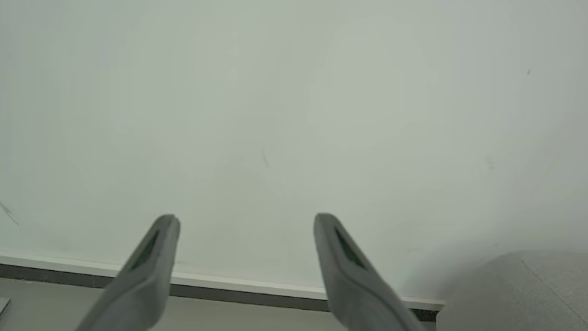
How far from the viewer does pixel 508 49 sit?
60.8 cm

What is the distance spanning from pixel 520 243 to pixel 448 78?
453mm

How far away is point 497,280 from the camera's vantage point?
0.621 meters

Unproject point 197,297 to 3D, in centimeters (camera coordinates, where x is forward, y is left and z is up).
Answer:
(72.1, 21.9, -30.5)

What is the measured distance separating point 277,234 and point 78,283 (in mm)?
452

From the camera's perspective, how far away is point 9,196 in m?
0.542

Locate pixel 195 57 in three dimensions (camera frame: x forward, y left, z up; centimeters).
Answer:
(51.7, 15.3, 16.8)

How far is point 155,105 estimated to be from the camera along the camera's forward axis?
0.533 m

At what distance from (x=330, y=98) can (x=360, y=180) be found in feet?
0.581

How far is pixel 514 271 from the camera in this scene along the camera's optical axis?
61.0cm

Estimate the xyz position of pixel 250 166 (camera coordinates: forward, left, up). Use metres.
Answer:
(0.611, 0.079, -0.002)

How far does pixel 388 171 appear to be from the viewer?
26.30 inches

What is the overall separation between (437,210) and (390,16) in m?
0.394

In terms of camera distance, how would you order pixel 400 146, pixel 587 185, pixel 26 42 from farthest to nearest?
pixel 587 185 > pixel 400 146 > pixel 26 42

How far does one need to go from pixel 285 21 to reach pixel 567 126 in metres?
0.562

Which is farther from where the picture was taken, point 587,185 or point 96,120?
point 587,185

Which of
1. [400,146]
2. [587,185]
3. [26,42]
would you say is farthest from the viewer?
[587,185]

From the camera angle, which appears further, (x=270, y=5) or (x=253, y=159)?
(x=253, y=159)

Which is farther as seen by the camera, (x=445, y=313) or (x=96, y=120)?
(x=445, y=313)

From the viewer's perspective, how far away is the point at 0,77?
464mm

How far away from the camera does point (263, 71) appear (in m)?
0.546

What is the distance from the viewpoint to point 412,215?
72.6 cm

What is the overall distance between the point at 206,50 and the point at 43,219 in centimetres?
45.5
